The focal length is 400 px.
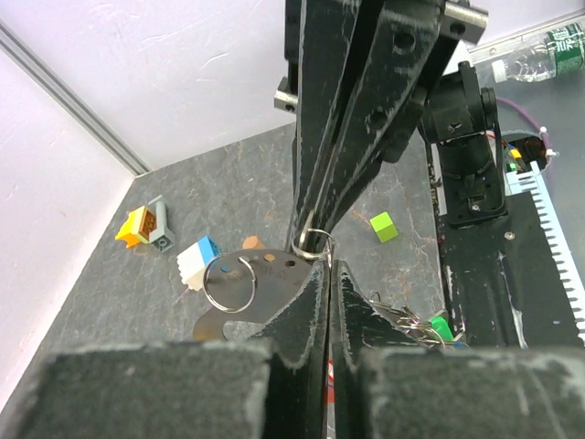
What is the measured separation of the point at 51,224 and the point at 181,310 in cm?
40.1

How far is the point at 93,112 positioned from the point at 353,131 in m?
0.931

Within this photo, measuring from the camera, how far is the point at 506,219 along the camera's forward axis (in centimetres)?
43.8

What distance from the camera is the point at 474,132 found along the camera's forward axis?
42.2 centimetres

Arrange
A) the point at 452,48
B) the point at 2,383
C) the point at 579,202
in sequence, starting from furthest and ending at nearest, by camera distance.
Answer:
the point at 2,383, the point at 579,202, the point at 452,48

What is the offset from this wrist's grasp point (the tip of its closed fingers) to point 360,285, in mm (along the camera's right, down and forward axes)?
(70, 63, 336)

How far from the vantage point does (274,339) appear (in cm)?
8.1

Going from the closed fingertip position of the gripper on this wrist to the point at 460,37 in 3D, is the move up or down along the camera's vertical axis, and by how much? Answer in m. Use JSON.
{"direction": "up", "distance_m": 0.091}

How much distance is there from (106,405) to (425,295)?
0.440 meters

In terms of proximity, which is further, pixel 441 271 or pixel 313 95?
pixel 441 271

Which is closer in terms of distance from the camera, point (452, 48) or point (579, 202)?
point (452, 48)

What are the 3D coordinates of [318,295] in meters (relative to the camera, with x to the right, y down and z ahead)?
(0.007, 0.021, 0.108)

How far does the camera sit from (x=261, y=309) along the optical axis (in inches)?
6.12

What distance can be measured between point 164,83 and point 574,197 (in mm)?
774

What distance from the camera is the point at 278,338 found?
0.081 metres

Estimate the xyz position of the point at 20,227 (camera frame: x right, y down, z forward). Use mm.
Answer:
(-500, 15, 786)

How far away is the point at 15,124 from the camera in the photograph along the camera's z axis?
0.816 m

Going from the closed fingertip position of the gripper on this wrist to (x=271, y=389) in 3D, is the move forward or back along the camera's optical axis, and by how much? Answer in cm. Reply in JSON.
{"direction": "back", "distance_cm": 11.0}

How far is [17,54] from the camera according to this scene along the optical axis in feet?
2.739

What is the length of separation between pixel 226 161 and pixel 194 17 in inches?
10.68

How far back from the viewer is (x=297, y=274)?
0.162 metres

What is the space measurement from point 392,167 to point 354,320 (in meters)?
0.533

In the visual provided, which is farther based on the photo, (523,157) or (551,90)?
(551,90)

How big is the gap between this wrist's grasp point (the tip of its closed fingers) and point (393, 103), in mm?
71

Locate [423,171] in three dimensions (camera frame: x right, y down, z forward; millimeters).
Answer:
(190, -70, 556)

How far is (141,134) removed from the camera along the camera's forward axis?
0.967 meters

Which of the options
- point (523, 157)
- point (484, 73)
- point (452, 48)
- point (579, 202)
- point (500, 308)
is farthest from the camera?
point (484, 73)
